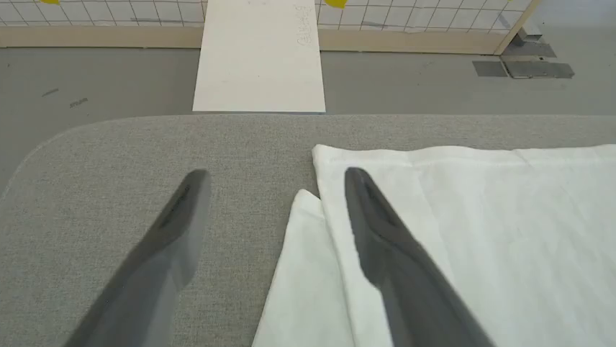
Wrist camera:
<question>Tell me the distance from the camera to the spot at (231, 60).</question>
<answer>62.3 cm</answer>
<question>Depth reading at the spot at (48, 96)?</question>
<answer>70.9 cm</answer>
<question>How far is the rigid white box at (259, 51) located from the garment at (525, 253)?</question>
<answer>52.5 cm</answer>
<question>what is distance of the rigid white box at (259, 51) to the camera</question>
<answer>63.8 cm</answer>
